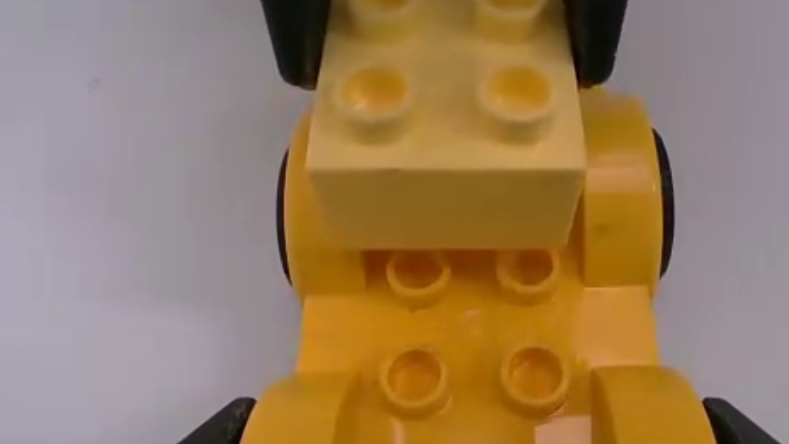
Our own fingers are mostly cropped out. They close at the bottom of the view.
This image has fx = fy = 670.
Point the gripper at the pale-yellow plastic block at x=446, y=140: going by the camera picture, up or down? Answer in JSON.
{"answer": "up"}
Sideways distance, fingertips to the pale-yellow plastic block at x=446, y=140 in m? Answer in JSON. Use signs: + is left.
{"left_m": 0.003}
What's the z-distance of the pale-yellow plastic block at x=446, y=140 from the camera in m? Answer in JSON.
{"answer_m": 0.078}
